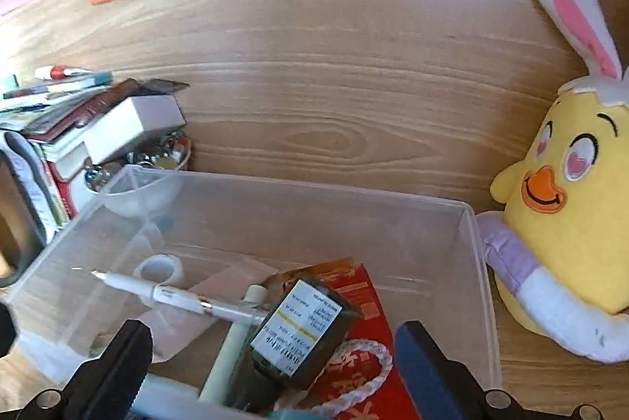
- If this picture were rotated 180 degrees, would the red packet seen at (362, 365) end up to the left or right of the yellow chick plush?
- right
- Which way would a fan aimed from the red packet seen at (362, 365) at the yellow chick plush push the air, left or right as seen by the camera?
- right
- Discarding the one that sits lower in the picture, which of the red packet seen at (362, 365) or the yellow chick plush is kept?
- the yellow chick plush
